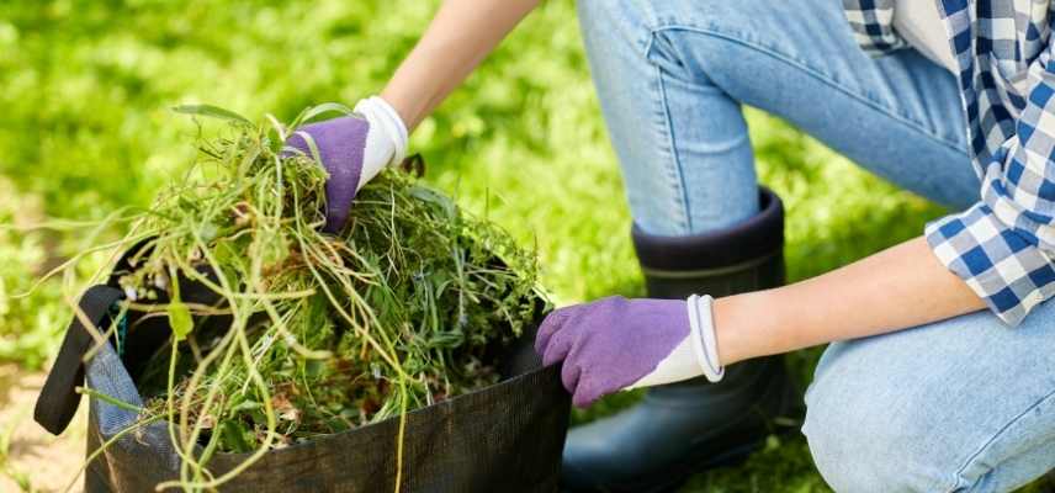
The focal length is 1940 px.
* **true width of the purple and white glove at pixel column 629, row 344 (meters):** 0.08
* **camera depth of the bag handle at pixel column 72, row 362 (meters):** 1.89
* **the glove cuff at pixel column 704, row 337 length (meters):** 0.09
